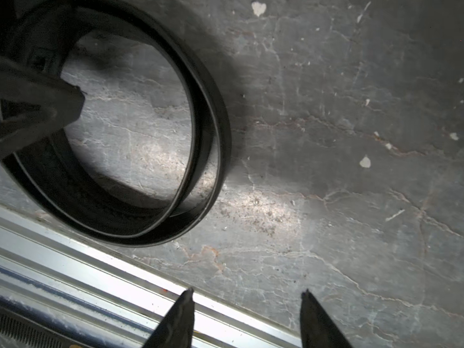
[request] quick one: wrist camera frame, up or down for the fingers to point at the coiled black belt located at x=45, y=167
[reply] up
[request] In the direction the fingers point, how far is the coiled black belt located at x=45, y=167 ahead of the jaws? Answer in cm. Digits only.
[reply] 6
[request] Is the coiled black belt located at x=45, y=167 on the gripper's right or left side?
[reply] left
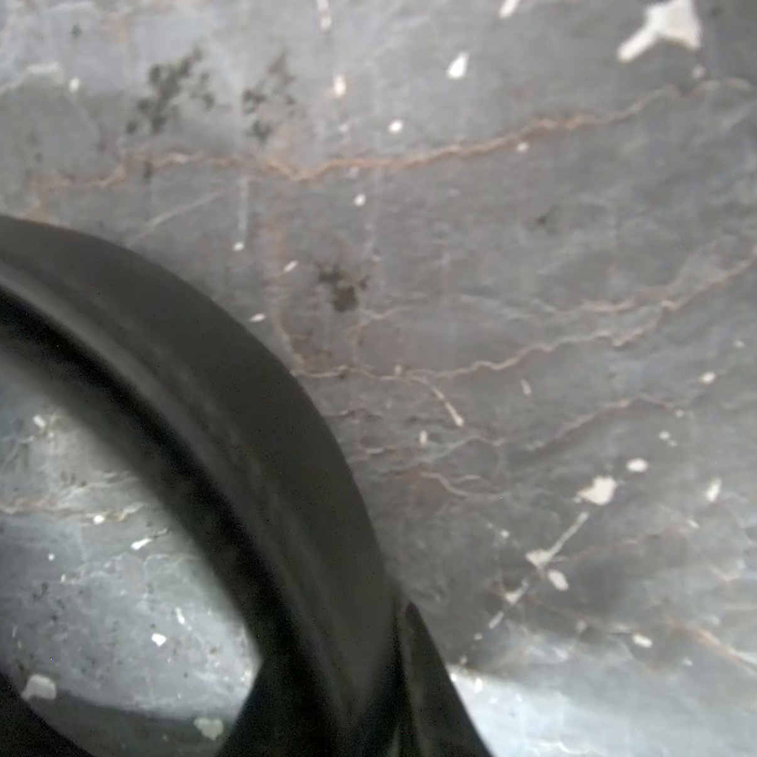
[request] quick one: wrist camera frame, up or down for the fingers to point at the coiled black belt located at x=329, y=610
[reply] up
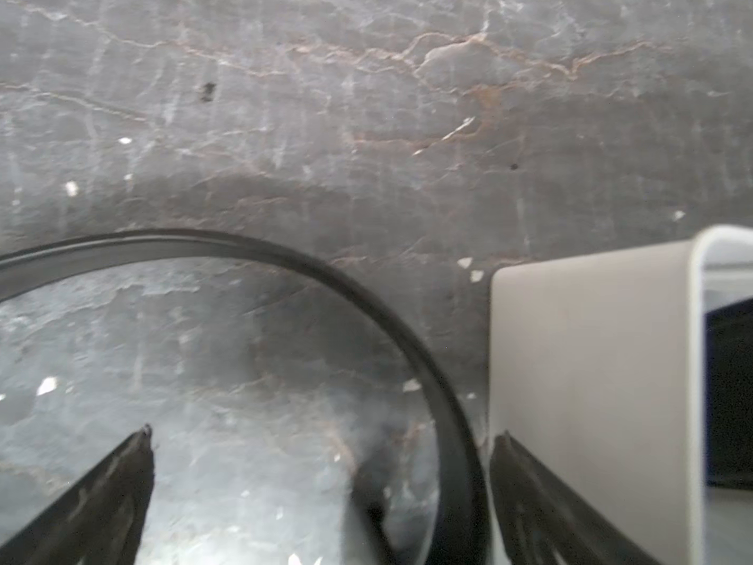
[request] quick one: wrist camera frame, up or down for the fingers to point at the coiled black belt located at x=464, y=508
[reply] down
